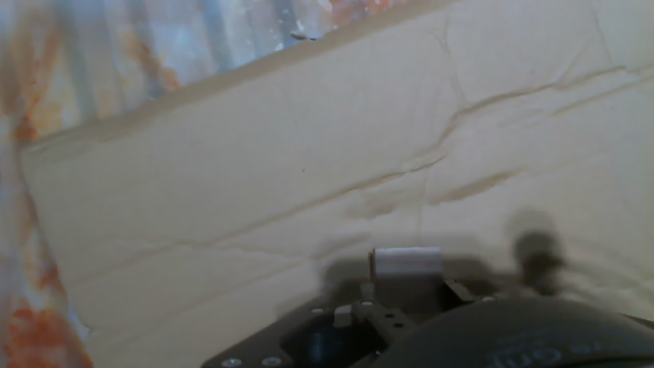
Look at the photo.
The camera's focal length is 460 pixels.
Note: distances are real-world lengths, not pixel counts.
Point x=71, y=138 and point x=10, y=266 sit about 0.09 meters from each other.
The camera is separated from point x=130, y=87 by 0.29 meters.
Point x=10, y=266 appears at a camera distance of 0.29 meters.
